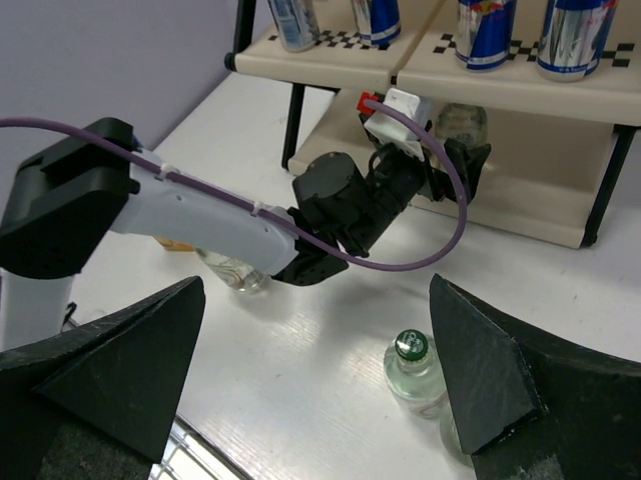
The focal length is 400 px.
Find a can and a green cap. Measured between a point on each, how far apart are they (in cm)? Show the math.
Can: at (577, 25), depth ≈ 31.8 cm
Green cap: at (411, 344), depth ≈ 32.0 cm
Offset in the image plane ≈ 29.5 cm
Depth offset = 32.0 − 31.8 = 0.2 cm
Total distance = √(offset in the image plane² + depth offset²) = √(29.5² + 0.2²) = 29.5 cm
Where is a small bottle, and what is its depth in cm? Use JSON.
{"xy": [234, 272], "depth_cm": 54.2}
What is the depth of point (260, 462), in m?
0.458
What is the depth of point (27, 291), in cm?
33.9
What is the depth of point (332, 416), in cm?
46.6
